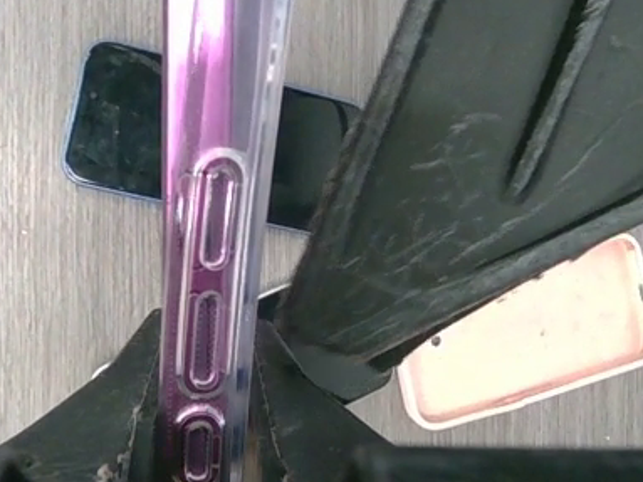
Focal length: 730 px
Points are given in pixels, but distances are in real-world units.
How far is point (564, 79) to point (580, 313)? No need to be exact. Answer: 338 mm
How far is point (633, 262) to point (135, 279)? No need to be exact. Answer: 279 mm
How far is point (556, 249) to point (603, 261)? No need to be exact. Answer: 342 mm
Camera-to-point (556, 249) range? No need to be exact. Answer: 109 mm
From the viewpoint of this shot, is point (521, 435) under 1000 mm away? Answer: Yes
